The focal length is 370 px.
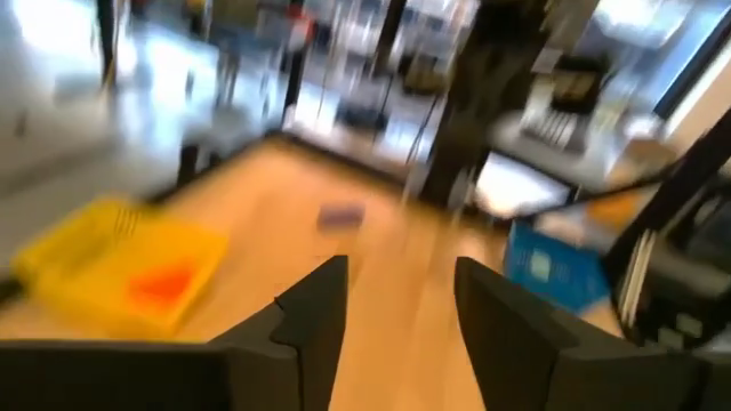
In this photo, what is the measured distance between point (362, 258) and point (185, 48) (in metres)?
3.695

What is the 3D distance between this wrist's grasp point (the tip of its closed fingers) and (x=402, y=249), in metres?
0.521

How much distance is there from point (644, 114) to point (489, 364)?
4.069 m

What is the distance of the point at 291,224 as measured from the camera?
0.594m

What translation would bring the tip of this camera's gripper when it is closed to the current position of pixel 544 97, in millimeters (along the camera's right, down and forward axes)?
(158, -126, 243)

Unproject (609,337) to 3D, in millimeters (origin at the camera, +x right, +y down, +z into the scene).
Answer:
(40, 21, 61)

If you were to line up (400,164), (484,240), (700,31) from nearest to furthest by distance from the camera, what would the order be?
(484,240) → (400,164) → (700,31)

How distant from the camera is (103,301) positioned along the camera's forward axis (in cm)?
36.1

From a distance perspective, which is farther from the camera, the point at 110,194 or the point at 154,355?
the point at 110,194

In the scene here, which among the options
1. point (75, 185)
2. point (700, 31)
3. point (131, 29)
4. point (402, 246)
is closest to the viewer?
point (402, 246)

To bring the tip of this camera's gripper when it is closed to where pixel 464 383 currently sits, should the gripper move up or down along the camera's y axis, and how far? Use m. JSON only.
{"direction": "down", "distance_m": 0.193}

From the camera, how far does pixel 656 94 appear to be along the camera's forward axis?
3149mm

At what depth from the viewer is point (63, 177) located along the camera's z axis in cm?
179.7

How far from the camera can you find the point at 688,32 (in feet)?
9.536

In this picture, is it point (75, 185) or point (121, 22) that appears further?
point (121, 22)

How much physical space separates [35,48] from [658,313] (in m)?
4.019

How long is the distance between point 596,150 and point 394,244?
3.392 feet

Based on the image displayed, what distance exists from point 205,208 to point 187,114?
247.1 centimetres

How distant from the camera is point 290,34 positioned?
1.900m

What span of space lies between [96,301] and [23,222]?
1.648m

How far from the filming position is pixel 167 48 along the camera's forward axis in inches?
136.66

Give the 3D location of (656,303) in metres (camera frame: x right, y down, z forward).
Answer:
(0.570, 0.187, 0.725)

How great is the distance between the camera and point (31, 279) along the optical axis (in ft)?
1.202

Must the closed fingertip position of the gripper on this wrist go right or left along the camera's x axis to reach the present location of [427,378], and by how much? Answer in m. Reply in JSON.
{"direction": "right", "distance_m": 0.060}

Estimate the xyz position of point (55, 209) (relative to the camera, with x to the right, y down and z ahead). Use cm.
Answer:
(-139.0, 0.2, 161.9)

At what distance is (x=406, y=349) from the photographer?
461 mm

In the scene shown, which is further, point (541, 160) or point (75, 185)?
point (75, 185)
